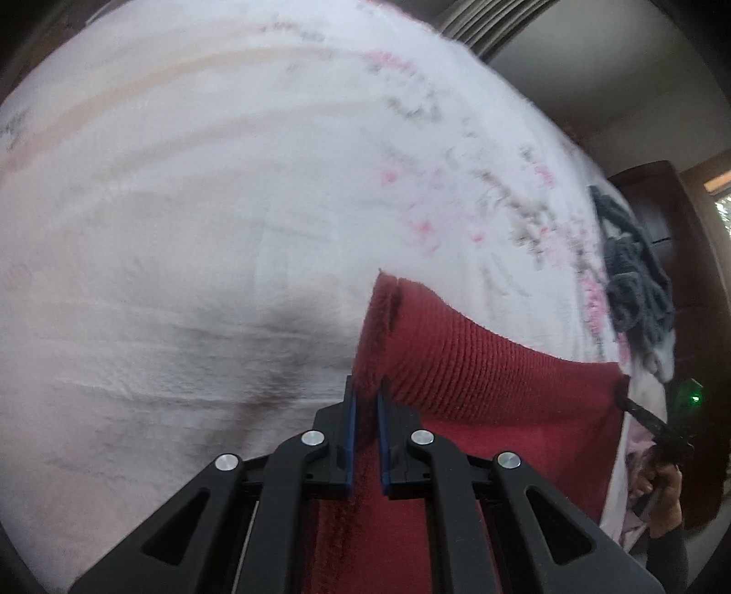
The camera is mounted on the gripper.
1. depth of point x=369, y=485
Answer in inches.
Approximately 4.5 inches
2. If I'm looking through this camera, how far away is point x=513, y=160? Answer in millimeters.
Approximately 417 millimeters
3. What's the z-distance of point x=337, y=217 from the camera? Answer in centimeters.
Approximately 21.1 centimeters
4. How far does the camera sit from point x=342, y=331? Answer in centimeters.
Approximately 18.6 centimeters
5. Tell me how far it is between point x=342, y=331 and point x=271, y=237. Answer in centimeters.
Approximately 8.0 centimeters
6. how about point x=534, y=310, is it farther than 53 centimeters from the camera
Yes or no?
No
